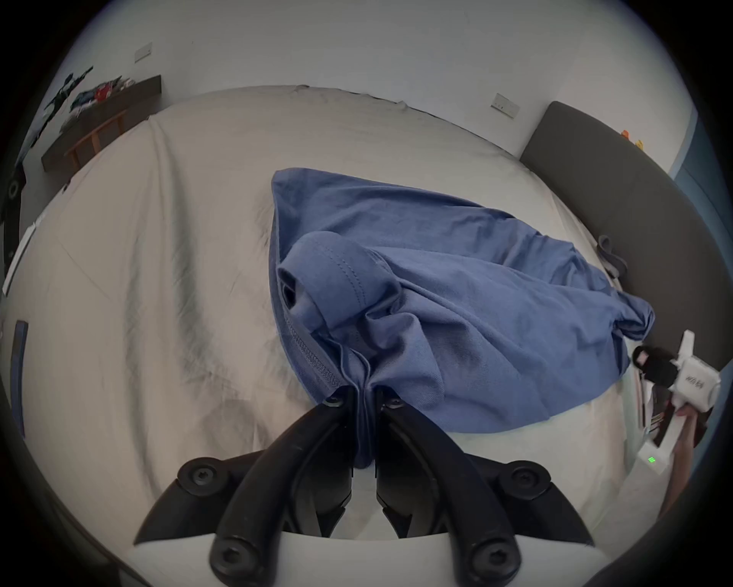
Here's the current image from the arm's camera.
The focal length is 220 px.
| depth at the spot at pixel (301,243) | 12.5 centimetres |
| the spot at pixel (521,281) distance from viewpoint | 19.6 centimetres |
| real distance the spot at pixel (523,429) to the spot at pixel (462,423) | 6.5 centimetres |
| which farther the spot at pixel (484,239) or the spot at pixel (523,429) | the spot at pixel (484,239) |
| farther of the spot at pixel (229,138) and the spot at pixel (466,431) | the spot at pixel (229,138) |
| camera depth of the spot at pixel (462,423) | 11.7 centimetres |
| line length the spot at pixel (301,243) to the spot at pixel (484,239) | 20.8 centimetres |
